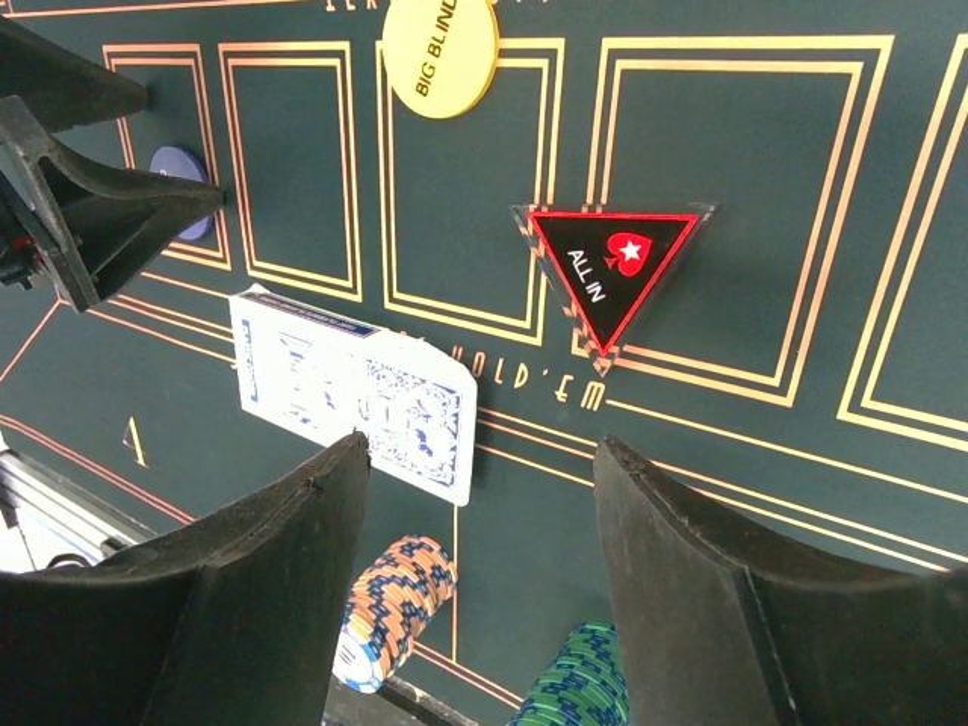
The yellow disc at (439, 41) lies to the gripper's left.
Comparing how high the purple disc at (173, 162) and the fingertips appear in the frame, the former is higher.
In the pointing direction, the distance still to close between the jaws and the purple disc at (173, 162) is 197 mm.
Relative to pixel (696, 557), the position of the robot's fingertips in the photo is higher.
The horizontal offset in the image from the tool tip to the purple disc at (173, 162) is 161 mm to the left.
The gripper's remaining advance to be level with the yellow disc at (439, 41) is 143 mm.
